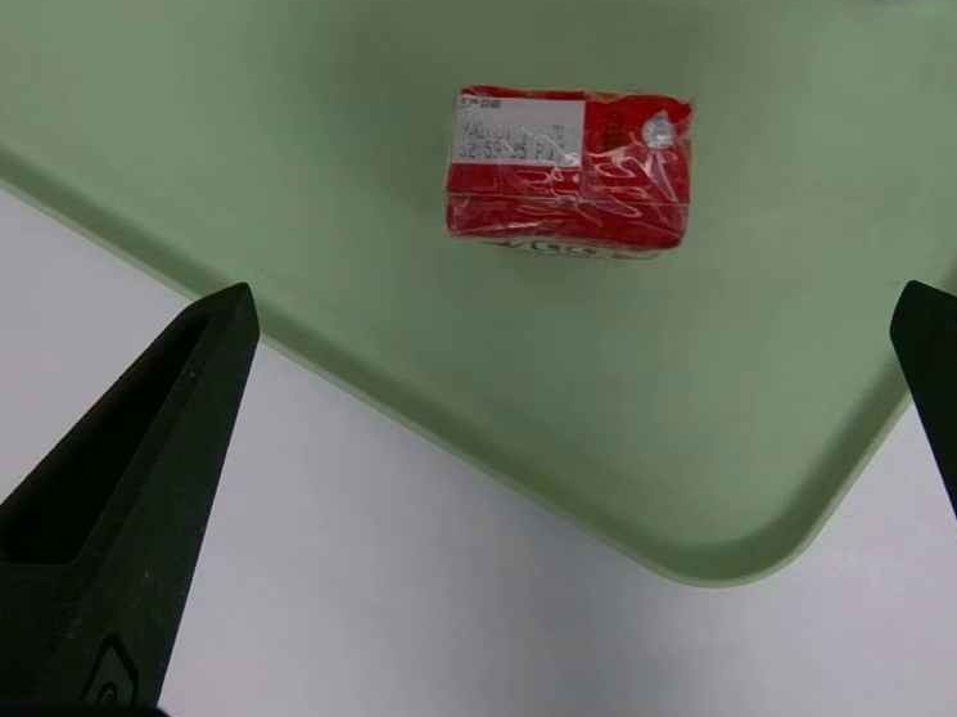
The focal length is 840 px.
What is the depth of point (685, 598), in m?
0.266
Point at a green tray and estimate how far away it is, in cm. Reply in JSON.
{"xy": [181, 49], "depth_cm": 24.9}
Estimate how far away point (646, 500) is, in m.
0.260
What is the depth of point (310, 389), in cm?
26.6
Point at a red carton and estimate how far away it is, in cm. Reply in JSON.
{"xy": [570, 156], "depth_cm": 15.6}
